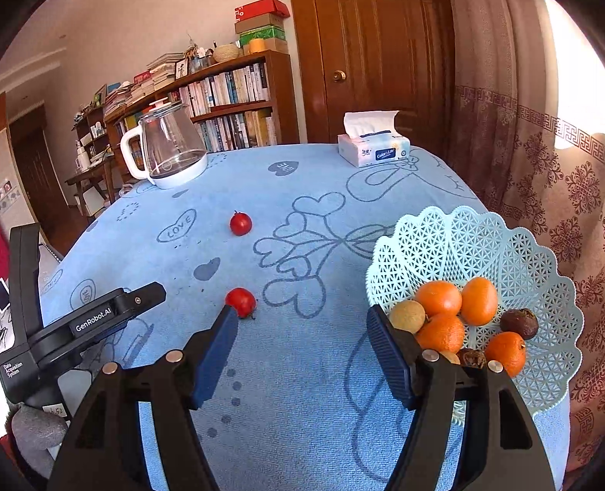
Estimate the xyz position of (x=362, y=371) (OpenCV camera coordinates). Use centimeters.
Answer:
(4.6, 9.5, 15.8)

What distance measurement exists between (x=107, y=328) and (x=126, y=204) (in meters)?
0.456

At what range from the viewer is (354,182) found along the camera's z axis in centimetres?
37.7

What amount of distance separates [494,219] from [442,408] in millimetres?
235

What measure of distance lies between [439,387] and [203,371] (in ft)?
0.262

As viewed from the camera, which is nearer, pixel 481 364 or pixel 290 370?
pixel 481 364

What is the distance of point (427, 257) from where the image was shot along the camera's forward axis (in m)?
0.215

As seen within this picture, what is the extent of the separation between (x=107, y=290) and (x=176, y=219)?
0.541 feet

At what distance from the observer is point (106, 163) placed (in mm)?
1404

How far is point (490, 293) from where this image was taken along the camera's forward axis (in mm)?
147

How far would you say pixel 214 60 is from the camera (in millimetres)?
905

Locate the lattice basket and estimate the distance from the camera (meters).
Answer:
(496, 242), 0.195 meters

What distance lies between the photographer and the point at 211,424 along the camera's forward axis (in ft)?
0.419

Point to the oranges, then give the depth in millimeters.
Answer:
(438, 297), 162 millimeters

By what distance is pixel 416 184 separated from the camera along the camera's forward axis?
0.358 m

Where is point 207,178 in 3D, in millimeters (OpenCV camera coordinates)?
(-201, -141, 459)

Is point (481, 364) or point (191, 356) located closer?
point (191, 356)

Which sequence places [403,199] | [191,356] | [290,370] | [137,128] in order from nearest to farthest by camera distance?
[191,356] → [290,370] → [403,199] → [137,128]

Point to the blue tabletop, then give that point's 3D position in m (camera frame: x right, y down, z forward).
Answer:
(302, 381), at (0.000, 0.102, 0.157)

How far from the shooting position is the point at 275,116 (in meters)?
1.014
